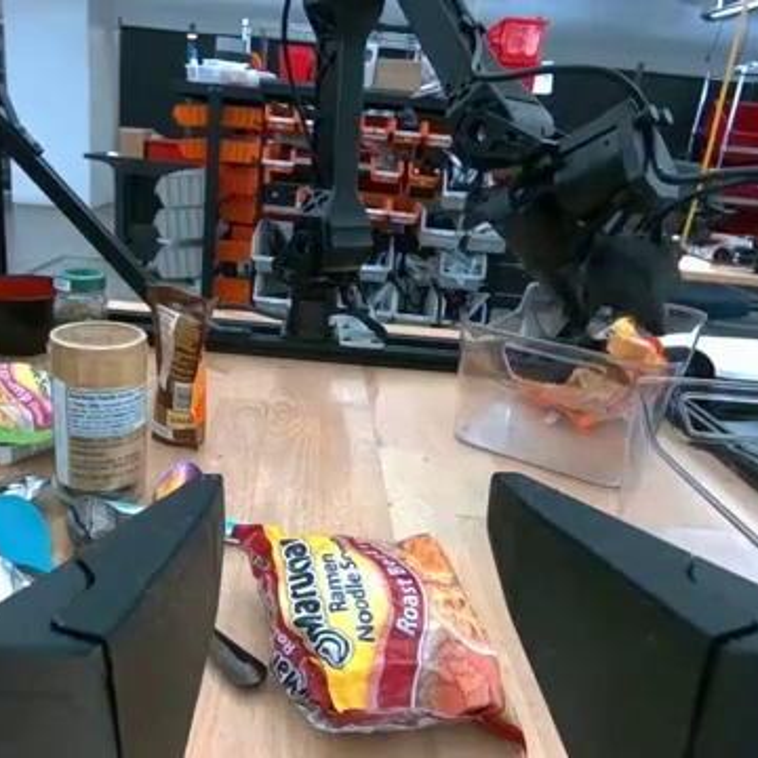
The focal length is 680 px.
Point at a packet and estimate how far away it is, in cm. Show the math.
Location: (182, 312)
Opposite edges: (181, 291), (181, 445)
Size in pixels = 445 - 291 = 154 px
Real size ≈ 11.8 cm
Distance from the camera = focal length * real size / size in pixels = 680 * 11.8 / 154 = 52.1 cm
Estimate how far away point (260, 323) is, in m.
0.832
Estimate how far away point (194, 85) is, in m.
2.789
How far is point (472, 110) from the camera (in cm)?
53.3
